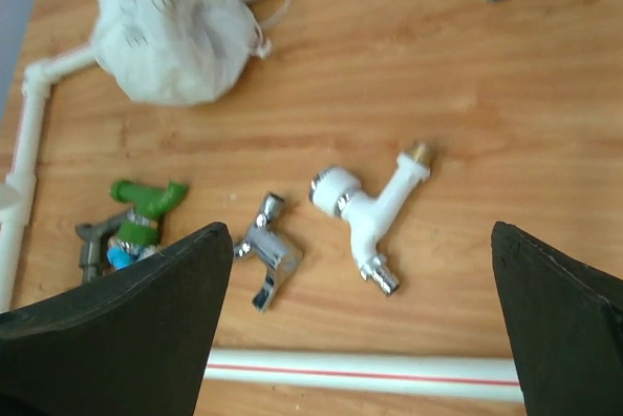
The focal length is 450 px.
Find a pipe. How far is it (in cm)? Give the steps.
Location: (430, 376)
Opposite edges: (363, 390), (364, 356)
Size in the image = √((364 − 363)² + (390 − 356)²) = 34 px
True size ≈ 2.3 cm
Depth = focal length × true size ÷ size in the image = 450 × 2.3 ÷ 34 = 30.4 cm
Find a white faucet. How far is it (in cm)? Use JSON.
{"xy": [338, 195], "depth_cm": 35.3}
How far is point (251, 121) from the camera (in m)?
0.461
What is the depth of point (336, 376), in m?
0.331
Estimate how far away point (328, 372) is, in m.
0.334
